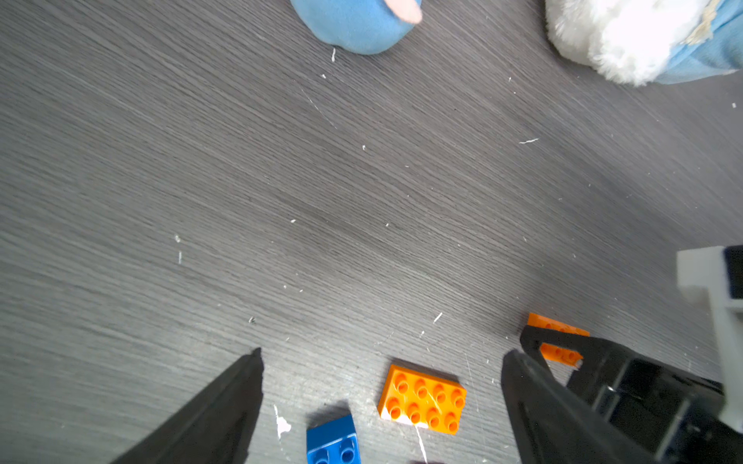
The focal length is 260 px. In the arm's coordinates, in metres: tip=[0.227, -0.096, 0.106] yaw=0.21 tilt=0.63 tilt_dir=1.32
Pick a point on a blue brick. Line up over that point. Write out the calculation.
Blue brick: at (333, 439)
Where the gripper would land: (336, 312)
Offset right in the picture ≈ -0.004 m
Offset up in the picture ≈ -0.070 m
Picture right, in the arm's axes = (cos(yaw), sin(yaw)) = (cos(0.21), sin(0.21)) = (0.978, 0.208)
Picture up, in the arm's axes = (-sin(yaw), cos(yaw)) = (-0.208, 0.978)
Move = offset right * picture right + offset up * picture up = -0.004 * (0.978, 0.208) + (-0.070) * (-0.208, 0.978) = (0.011, -0.069) m
Target = tip + move = (0.227, -0.096) + (0.011, -0.069) = (0.238, -0.165) m
Length of the move = sqrt(0.011^2 + (-0.069)^2) = 0.070 m
Lined up before moving (within 0.02 m)? 0.070 >= 0.02, so no
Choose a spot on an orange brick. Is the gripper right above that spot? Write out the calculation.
Orange brick: at (423, 397)
Where the gripper would land: (336, 312)
Offset right in the picture ≈ 0.060 m
Offset up in the picture ≈ -0.057 m
Picture right, in the arm's axes = (cos(yaw), sin(yaw)) = (cos(0.21), sin(0.21)) = (0.978, 0.208)
Picture up, in the arm's axes = (-sin(yaw), cos(yaw)) = (-0.208, 0.978)
Move = offset right * picture right + offset up * picture up = 0.060 * (0.978, 0.208) + (-0.057) * (-0.208, 0.978) = (0.071, -0.043) m
Target = tip + move = (0.227, -0.096) + (0.071, -0.043) = (0.298, -0.139) m
Length of the move = sqrt(0.071^2 + (-0.043)^2) = 0.083 m
Lined up (within 0.02 m)? 0.083 >= 0.02, so no
